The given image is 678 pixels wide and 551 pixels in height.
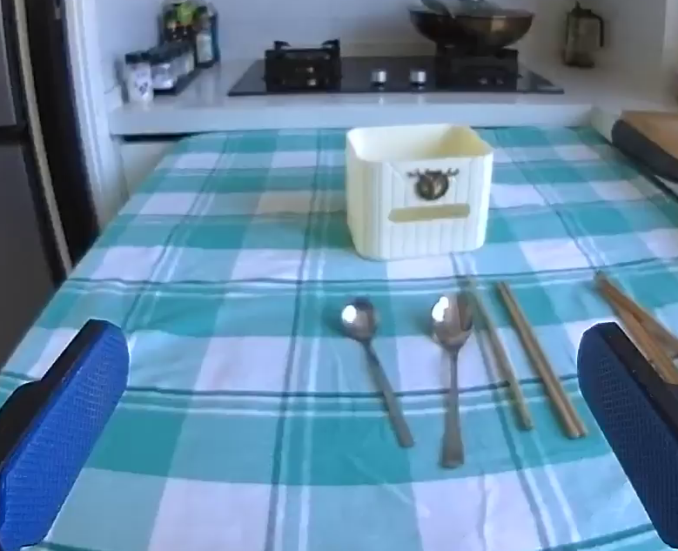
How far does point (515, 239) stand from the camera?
0.652m

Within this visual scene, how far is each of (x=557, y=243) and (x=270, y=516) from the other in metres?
0.483

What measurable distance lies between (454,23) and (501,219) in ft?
1.989

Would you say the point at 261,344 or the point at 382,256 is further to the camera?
the point at 382,256

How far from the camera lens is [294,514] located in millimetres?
342

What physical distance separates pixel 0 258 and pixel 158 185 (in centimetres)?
63.0

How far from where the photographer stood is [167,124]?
1017 millimetres

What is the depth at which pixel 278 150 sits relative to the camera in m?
0.949

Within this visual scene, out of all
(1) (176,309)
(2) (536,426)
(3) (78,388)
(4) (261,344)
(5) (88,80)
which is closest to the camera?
(3) (78,388)

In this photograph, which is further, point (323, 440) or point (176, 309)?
point (176, 309)

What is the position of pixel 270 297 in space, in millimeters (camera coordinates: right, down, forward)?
(-72, 24, 567)

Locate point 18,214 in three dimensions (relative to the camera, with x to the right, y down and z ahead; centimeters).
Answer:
(-72.6, -10.7, 106.2)

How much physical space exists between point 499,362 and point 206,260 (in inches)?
13.91

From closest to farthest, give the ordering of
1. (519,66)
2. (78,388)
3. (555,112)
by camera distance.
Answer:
(78,388) < (555,112) < (519,66)

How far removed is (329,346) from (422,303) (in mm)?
114

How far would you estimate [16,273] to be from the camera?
1150mm

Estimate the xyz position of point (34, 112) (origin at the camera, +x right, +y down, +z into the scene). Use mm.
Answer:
(-624, -303, 931)

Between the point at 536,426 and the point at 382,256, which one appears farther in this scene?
the point at 382,256

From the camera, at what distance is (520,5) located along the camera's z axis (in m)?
1.380

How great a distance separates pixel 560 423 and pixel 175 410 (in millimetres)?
310

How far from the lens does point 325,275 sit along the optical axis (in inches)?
23.62

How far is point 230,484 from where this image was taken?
1.191 ft

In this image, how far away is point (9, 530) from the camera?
2.56 inches
